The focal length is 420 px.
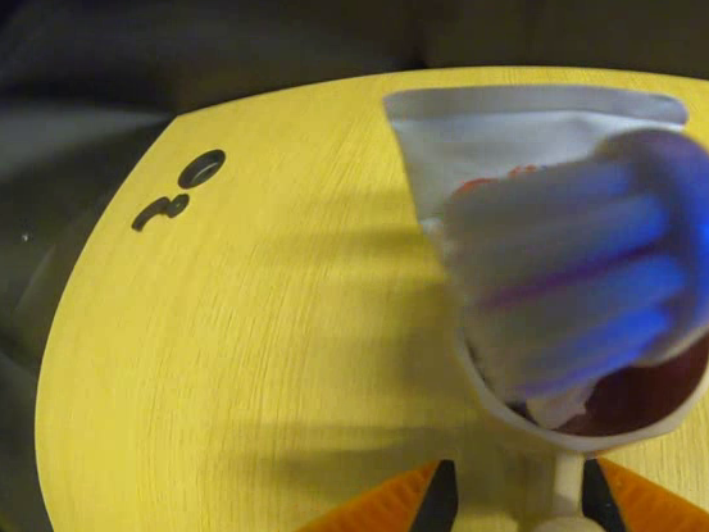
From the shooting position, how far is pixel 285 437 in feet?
0.634

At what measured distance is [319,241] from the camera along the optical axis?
262 mm

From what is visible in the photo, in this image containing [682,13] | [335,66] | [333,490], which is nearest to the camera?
[333,490]

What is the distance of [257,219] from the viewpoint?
0.295m

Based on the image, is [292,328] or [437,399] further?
[292,328]

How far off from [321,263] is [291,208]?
6.4 centimetres

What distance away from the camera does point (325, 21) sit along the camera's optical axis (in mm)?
313

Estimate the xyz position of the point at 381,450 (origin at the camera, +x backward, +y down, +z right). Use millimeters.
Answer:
(-175, 96, 6)

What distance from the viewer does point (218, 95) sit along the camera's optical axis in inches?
16.57

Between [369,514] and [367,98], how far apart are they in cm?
36.3

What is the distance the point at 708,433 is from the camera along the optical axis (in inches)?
4.72

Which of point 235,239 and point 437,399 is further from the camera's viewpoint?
point 235,239

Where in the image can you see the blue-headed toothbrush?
(603, 263)

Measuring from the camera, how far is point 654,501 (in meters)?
0.076

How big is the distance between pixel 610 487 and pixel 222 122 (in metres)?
0.474

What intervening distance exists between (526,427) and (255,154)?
33.7cm

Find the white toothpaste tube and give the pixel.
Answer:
[500, 135]

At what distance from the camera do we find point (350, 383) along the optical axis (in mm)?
199

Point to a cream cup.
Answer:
(618,435)

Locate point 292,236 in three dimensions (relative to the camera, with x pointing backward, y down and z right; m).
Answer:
(-0.272, -0.022, -0.042)
